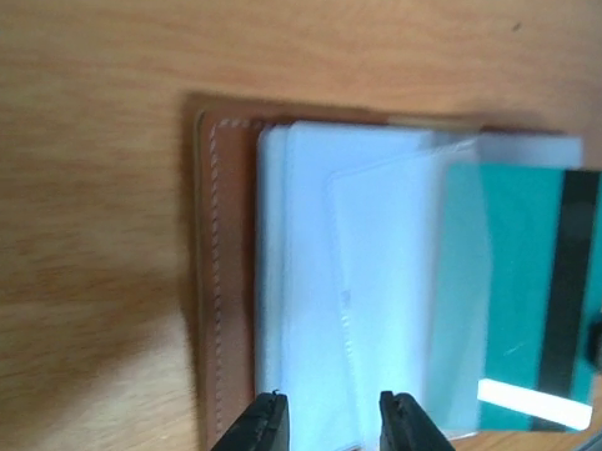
| fingertip offset to the teal credit card at [551, 219] | 65 millimeters to the right; 15 millimeters up; 67 millimeters forward |
